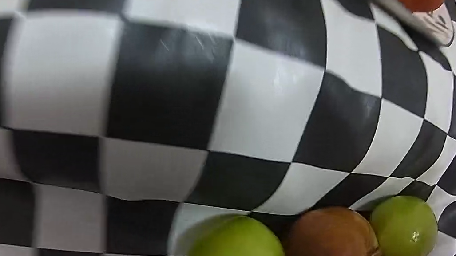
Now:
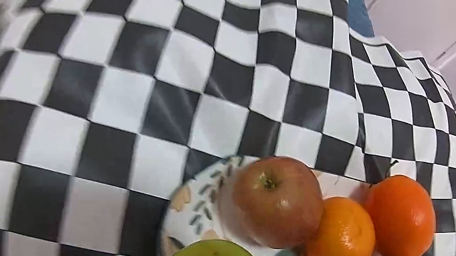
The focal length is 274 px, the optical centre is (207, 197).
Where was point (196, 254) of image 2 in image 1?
moved
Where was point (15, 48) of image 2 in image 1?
out of view
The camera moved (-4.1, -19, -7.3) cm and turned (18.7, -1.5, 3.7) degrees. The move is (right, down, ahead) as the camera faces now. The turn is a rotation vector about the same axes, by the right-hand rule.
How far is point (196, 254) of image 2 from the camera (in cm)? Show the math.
In image 1: it moved, so can't triangulate
Depth ≈ 10.7 cm
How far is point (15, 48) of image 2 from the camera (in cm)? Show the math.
In image 1: out of view, so can't triangulate
Depth ≈ 15.7 cm
